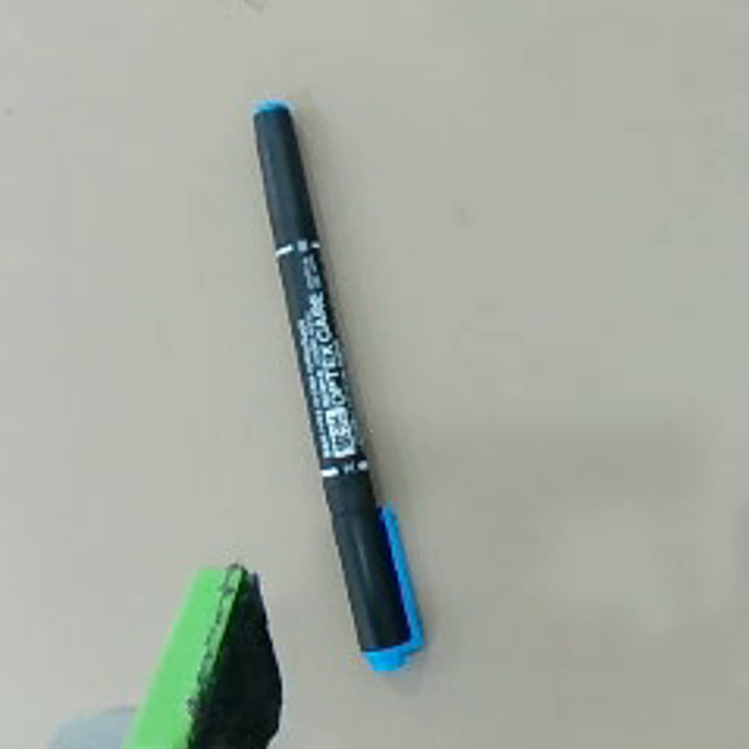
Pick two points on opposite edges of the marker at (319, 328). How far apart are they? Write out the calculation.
Physical span ≈ 13.1 cm
Endpoints: (269, 105), (397, 667)
Span in the image = √((397 - 269)² + (667 - 105)²) = 576 px
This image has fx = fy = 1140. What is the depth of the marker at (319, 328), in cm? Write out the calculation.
Distance = focal length · physical span / span in the image = 1140 · 13.1 / 576 = 25.9 cm
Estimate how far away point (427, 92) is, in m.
0.261
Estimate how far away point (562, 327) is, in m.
0.250
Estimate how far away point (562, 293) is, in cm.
25.1
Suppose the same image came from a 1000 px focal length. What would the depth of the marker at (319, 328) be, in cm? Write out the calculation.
Distance = focal length · physical span / span in the image = 1000 · 13.1 / 576 = 22.7 cm
